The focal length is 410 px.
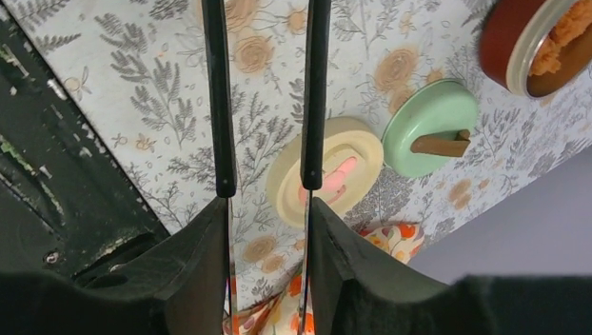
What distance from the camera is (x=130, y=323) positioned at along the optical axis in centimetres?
4.7

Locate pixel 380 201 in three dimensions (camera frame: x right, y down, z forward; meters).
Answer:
(0.097, 0.039, 0.490)

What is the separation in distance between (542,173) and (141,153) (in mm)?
660

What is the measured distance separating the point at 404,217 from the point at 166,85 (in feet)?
1.260

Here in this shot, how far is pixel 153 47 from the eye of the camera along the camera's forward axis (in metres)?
0.240

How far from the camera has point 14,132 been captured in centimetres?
22.8

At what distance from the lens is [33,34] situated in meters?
0.203

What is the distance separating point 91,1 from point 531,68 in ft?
1.230

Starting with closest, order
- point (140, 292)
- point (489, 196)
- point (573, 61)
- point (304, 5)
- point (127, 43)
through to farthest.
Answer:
point (140, 292)
point (127, 43)
point (304, 5)
point (573, 61)
point (489, 196)

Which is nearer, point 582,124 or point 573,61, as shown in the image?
point 573,61

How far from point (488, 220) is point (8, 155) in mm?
711

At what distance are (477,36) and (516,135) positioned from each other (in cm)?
22.6

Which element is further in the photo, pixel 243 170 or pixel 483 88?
pixel 483 88

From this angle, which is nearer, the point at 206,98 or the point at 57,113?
the point at 57,113

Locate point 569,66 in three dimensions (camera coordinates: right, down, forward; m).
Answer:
(0.266, -0.099, 0.412)

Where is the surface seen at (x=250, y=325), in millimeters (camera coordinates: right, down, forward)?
(-55, 188, 493)

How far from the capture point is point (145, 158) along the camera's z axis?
0.287 metres

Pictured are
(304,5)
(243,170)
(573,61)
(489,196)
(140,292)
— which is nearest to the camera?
(140,292)

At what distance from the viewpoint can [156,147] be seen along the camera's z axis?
0.287m

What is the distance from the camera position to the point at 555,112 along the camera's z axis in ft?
1.882

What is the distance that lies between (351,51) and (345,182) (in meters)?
0.128

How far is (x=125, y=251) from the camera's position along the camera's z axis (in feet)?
1.066

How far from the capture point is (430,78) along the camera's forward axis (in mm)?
392
